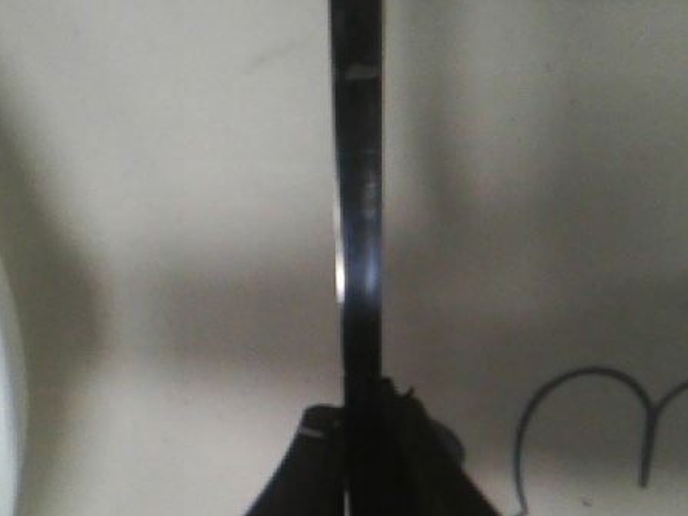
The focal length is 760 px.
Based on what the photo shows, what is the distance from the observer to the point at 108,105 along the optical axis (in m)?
0.138

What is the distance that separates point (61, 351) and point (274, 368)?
4.2cm

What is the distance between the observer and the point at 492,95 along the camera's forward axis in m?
0.133

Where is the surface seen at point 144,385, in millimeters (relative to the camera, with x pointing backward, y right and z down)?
(-150, -39, 25)

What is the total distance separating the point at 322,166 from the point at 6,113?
0.058 meters

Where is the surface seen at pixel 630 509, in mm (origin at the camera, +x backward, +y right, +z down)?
(-147, 55, 48)

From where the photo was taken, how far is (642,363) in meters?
0.141

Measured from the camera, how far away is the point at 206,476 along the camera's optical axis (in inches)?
6.06

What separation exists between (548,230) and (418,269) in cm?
2.4

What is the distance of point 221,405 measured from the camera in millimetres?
150

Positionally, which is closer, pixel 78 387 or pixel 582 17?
pixel 582 17

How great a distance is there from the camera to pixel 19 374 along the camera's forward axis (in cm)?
13.8

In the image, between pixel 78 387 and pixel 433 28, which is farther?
pixel 78 387

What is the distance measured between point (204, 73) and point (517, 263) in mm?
66

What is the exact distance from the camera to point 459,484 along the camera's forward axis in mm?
88

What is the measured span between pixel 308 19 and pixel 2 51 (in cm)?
5.5

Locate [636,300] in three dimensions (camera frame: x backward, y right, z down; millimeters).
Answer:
(-138, 53, 8)

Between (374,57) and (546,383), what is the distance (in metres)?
0.085

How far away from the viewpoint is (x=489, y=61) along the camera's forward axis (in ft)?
0.432

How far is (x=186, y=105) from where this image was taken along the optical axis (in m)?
0.137
